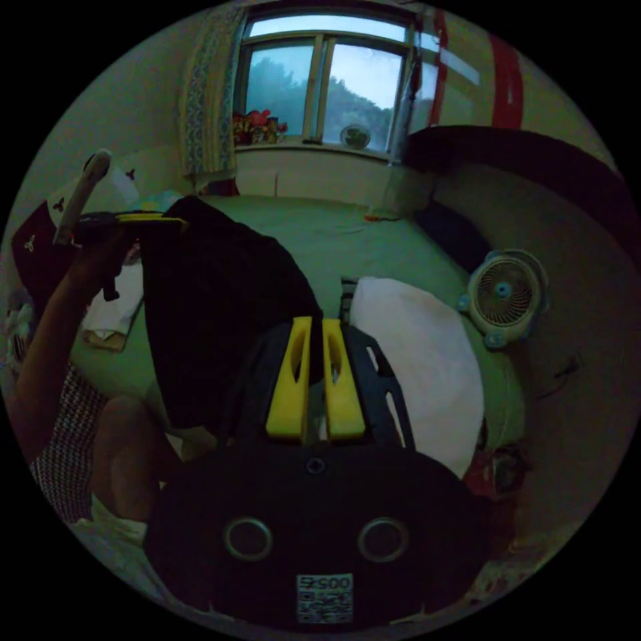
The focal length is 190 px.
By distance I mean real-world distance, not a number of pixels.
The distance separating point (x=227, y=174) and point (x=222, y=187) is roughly 17 cm.
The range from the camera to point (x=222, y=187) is 171 cm.
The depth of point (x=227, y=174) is 160 cm.
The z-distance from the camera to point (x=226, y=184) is 169 cm.
